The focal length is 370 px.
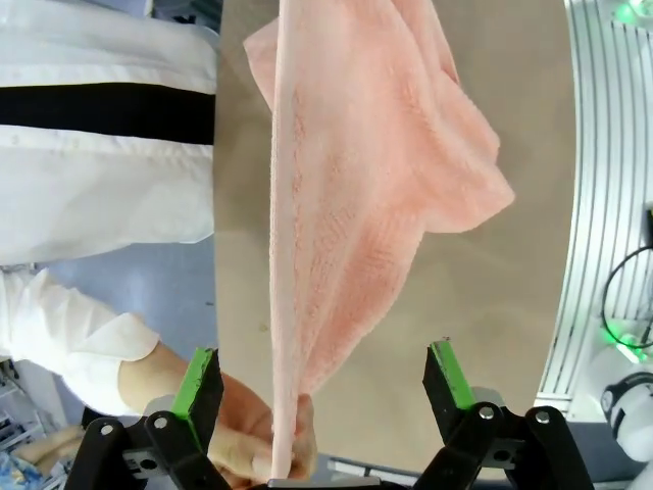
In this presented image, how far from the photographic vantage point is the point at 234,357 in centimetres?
69.7

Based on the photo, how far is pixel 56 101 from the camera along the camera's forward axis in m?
0.345

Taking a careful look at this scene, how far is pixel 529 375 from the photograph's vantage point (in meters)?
0.515

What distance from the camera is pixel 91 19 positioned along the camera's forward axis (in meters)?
0.375

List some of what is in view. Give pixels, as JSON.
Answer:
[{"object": "towel", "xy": [337, 204]}]

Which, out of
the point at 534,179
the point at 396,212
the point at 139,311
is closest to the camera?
the point at 396,212

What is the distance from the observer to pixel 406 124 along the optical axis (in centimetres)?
35.5

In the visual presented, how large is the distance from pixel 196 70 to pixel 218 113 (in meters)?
0.090

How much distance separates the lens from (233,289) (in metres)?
0.667

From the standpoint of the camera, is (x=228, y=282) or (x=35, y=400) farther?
(x=35, y=400)

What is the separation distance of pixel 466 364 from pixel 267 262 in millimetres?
374

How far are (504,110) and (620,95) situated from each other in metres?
0.312

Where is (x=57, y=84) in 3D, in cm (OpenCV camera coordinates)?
(-33.2, -20.7, 34.0)

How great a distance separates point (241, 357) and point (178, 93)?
0.496 meters

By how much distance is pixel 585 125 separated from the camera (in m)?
0.530

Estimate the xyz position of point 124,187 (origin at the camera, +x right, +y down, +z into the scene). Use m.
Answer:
(-0.286, -0.091, 0.472)

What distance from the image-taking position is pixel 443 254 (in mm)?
533

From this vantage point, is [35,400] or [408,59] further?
[35,400]
